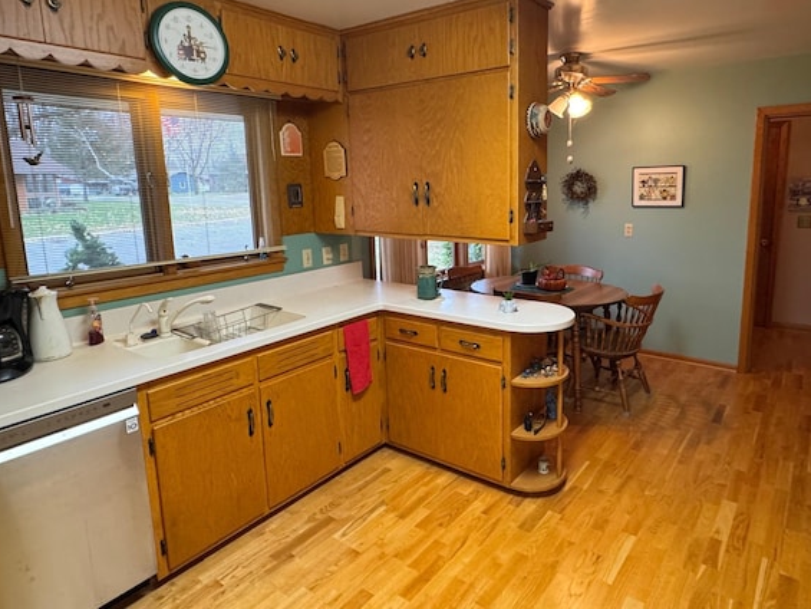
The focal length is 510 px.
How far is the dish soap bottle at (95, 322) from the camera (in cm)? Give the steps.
Opposite edges: (93, 299), (96, 345)
Actual size ≈ 20.2 cm
Apparent size = √((96 − 93)² + (345 − 299)²) = 46 px
Depth = focal length × actual size / apparent size = 510 × 20.2 / 46 = 224.0 cm
